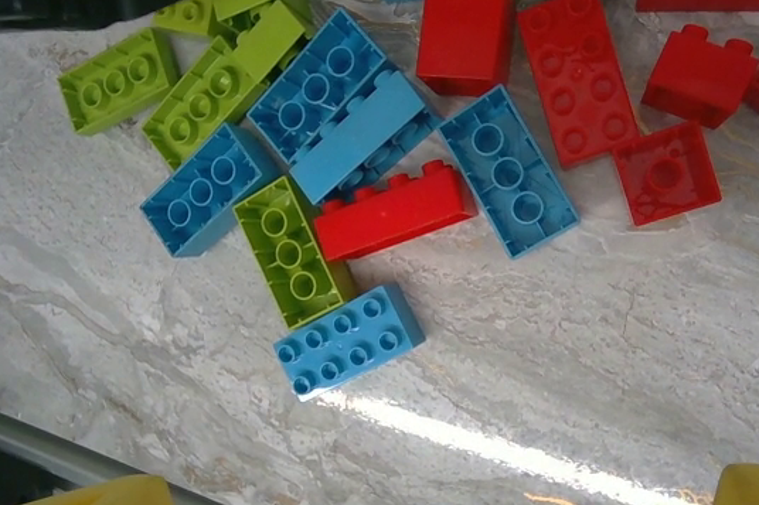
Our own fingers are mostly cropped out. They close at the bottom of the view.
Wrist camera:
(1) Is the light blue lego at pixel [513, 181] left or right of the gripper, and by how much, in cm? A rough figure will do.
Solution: 3 cm right, more or less.
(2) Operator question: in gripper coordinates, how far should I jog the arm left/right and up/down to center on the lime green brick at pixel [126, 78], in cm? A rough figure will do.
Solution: Shift 16 cm left and 5 cm up.
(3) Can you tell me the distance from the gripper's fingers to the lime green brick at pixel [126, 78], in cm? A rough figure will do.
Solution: Estimated at 28 cm.
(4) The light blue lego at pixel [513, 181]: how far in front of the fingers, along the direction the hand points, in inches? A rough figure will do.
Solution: It's 6 in.
